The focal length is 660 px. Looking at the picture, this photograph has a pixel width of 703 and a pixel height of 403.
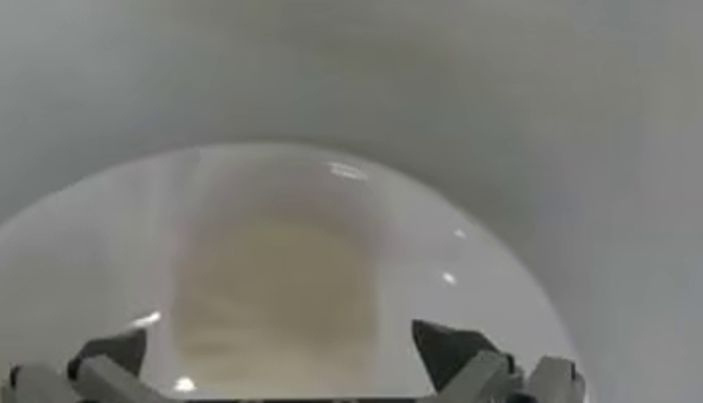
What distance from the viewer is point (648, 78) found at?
13.70 inches

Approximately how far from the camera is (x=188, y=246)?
0.807ft

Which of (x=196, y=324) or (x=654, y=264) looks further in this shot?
(x=654, y=264)

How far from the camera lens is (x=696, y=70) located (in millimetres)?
360

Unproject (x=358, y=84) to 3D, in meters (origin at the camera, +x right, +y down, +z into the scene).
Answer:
(0.002, -0.051, 0.289)

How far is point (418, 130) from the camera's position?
0.299 metres

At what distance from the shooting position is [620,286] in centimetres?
33.9

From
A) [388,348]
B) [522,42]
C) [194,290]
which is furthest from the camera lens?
[522,42]

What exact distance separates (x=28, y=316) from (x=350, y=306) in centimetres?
12.8

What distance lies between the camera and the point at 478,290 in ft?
0.934

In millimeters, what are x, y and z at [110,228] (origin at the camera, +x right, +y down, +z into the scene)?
(-86, 10, 226)

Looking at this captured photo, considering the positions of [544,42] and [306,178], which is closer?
[306,178]

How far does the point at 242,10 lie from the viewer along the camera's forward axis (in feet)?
0.884

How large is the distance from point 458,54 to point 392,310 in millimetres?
119

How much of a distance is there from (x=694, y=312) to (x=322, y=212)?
8.27 inches

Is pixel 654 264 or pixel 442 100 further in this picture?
pixel 654 264

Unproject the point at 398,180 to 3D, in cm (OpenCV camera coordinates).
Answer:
(1.7, -0.8, 26.3)

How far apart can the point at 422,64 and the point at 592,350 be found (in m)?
0.158

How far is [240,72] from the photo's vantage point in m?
0.269

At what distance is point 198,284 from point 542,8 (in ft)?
0.678

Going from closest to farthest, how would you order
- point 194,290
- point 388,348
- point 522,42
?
point 194,290 → point 388,348 → point 522,42

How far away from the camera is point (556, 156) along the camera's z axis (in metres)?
0.327

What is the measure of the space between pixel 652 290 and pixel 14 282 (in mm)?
293
